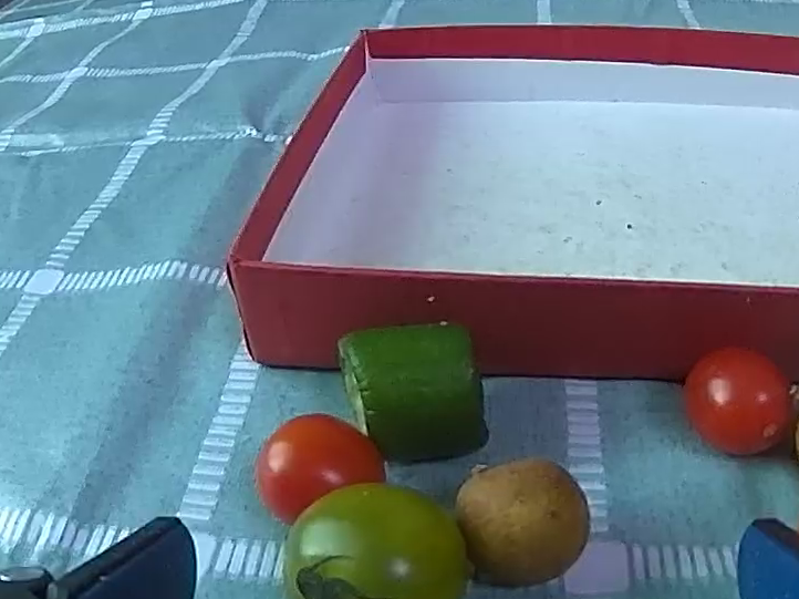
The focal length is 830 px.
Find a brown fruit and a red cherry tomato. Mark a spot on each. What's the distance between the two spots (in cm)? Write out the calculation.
Brown fruit: pixel (525, 515), depth ≈ 15.3 cm
Red cherry tomato: pixel (310, 455), depth ≈ 16.9 cm
Offset across the image ≈ 4.5 cm
Depth offset = 16.9 - 15.3 = 1.6 cm
Distance = √(offset across the image² + depth offset²) = √(4.5² + 1.6²) = 4.8 cm
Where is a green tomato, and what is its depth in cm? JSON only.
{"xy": [377, 570], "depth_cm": 13.8}
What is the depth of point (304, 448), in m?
0.17
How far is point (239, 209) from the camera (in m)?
0.29
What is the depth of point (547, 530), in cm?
15.2
